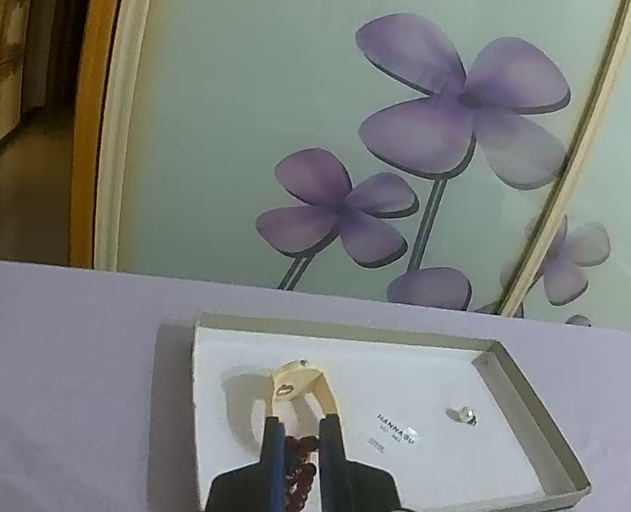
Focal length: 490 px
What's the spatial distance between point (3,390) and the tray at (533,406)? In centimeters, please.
43.2
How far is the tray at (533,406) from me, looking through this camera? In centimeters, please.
38.8
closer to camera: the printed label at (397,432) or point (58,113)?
printed label at (397,432)
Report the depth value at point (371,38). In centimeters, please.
68.6
